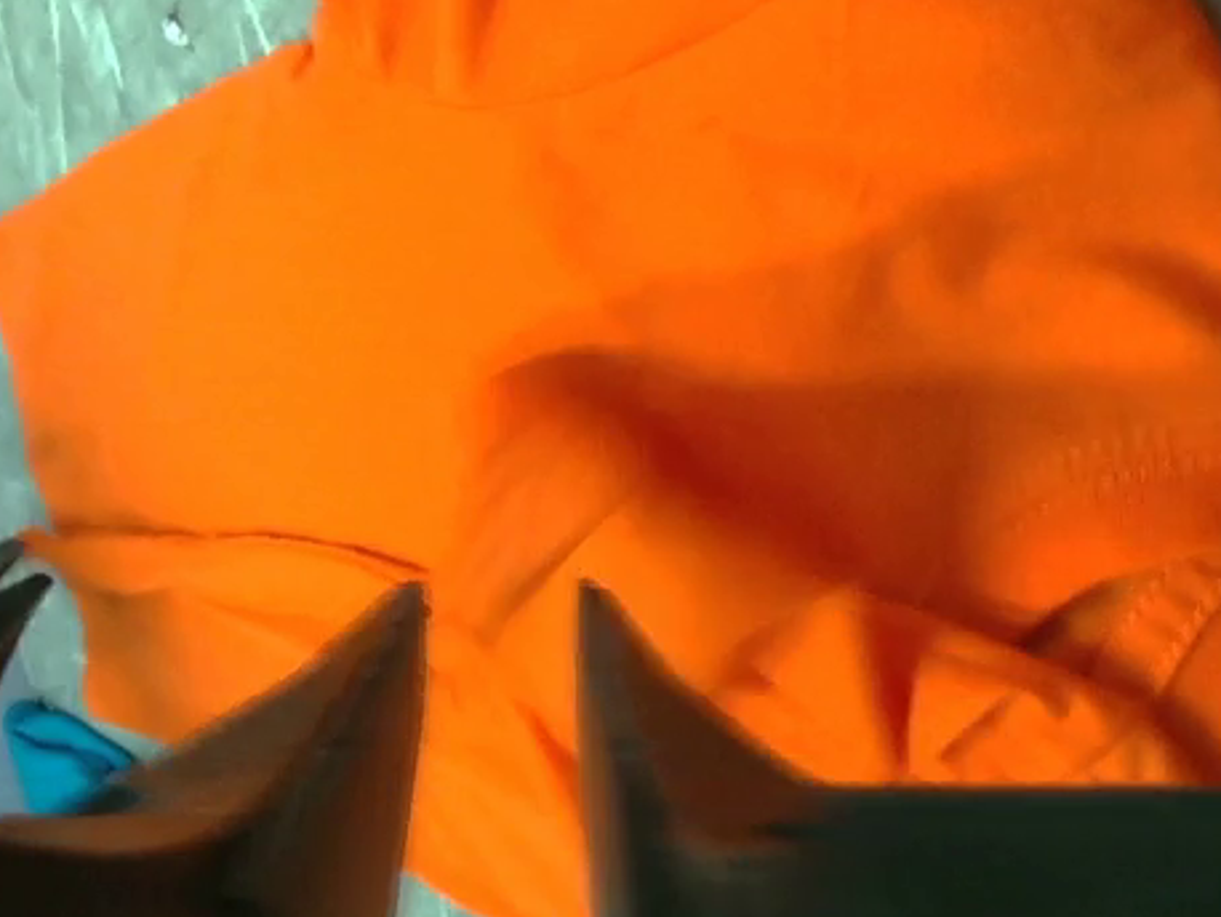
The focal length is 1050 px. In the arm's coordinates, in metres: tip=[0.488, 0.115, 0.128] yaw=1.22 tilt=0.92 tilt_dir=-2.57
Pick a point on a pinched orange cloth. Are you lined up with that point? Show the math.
Pinched orange cloth: pixel (785, 243)
Where the gripper would land, going straight down: (875, 443)
Error right in the picture ≈ -0.025 m
Error up in the picture ≈ 0.038 m
Picture right, in the arm's axes = (cos(yaw), sin(yaw)) = (cos(1.22), sin(1.22)) = (0.344, 0.939)
Picture up, in the arm's axes = (-sin(yaw), cos(yaw)) = (-0.939, 0.344)
Move = error right · picture right + error up · picture up = -0.025 · (0.344, 0.939) + 0.038 · (-0.939, 0.344) = (-0.044, -0.010) m
New position = tip + move = (0.488, 0.115) + (-0.044, -0.010) = (0.444, 0.105) m
Distance to move = √((-0.044)² + (-0.010)²) = 0.045 m
Lined up (within 0.02 m)? 0.045 ≥ 0.02, so no
